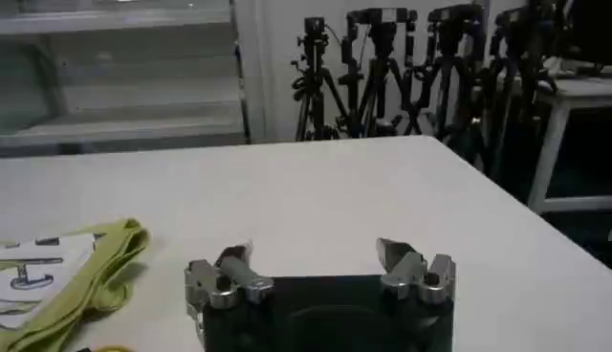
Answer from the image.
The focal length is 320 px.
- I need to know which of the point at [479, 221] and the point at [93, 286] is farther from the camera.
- The point at [479, 221].
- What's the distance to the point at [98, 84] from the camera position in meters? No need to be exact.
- 1.42 m.
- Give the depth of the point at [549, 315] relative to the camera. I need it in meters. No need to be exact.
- 0.26 m.
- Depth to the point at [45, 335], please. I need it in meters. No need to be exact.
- 0.25 m.
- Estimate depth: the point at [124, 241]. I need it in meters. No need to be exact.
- 0.32 m.
